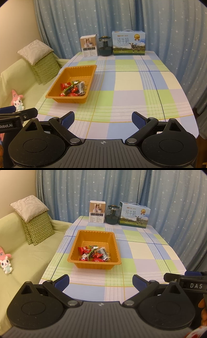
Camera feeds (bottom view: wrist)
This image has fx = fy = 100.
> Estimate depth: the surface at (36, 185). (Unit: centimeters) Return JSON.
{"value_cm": 104.2}
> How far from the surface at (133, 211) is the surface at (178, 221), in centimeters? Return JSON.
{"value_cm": 63.0}
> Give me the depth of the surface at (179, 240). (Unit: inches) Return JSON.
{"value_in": 38.9}
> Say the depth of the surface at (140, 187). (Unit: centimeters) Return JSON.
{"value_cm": 75.5}
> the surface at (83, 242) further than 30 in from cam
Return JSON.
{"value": false}
